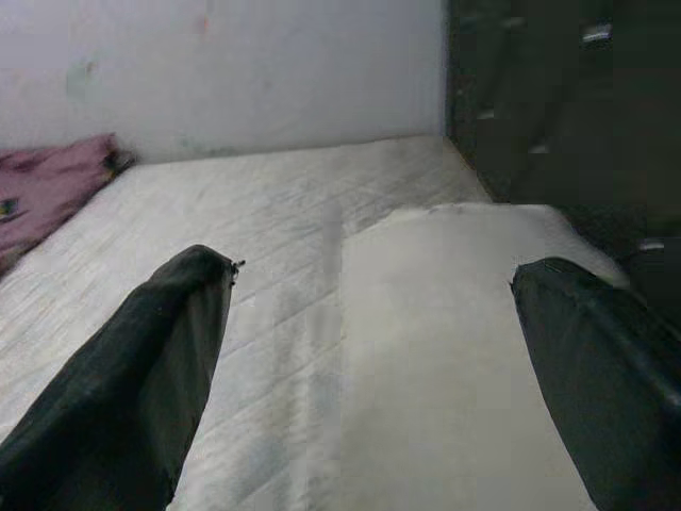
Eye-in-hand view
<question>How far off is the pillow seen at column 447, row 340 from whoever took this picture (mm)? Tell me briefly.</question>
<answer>The pillow seen at column 447, row 340 sits about 378 millimeters away.</answer>
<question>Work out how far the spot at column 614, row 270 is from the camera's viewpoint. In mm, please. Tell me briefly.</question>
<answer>Depth: 434 millimeters.</answer>
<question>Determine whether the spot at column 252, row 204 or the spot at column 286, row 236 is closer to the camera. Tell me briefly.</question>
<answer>The spot at column 286, row 236 is nearer.</answer>
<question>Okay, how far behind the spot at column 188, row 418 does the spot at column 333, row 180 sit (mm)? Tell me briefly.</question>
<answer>My estimate is 1057 millimeters.</answer>
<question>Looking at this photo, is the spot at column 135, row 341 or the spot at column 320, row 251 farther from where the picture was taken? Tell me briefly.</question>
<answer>My answer is the spot at column 320, row 251.</answer>
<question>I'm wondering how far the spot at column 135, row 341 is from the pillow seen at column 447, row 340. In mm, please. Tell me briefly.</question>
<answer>It's about 345 millimeters.</answer>
